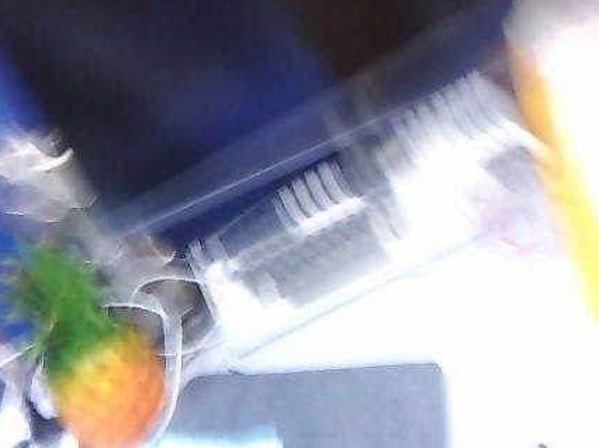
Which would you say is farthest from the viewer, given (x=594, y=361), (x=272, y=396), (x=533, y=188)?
(x=533, y=188)

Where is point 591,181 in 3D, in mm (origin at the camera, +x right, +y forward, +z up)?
(202, 431, 29)

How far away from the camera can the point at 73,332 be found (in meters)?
0.566

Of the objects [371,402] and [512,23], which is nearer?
[371,402]

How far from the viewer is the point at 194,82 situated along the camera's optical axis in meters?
0.591

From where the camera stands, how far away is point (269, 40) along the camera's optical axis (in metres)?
0.596

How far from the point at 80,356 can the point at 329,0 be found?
1.287 feet

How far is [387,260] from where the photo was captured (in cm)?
69.6

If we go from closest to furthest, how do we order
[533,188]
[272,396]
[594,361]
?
[594,361] → [272,396] → [533,188]

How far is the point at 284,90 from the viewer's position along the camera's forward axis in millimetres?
624

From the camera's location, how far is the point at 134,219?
63.4 centimetres

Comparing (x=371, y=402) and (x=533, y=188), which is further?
(x=533, y=188)

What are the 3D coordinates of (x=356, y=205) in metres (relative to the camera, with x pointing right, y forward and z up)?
(0.067, 0.747, 0.022)

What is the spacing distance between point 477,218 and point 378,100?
0.169 meters

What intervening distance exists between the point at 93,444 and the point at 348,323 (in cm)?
26.4

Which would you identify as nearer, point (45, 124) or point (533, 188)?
point (45, 124)

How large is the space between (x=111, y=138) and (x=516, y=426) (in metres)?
0.426

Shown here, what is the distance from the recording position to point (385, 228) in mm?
714

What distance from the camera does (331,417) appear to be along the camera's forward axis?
55.0cm

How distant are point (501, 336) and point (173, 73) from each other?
1.259 ft

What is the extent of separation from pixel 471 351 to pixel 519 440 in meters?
0.099

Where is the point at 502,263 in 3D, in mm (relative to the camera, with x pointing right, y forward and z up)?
(211, 655, -41)

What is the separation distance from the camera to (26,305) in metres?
0.558
